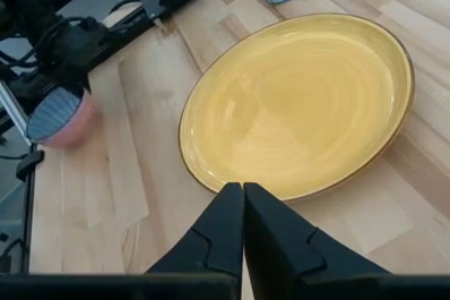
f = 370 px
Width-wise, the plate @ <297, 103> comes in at twenty-six centimetres.
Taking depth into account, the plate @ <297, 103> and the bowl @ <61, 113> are thirty-eight centimetres apart.
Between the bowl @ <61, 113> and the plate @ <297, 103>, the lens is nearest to the plate.
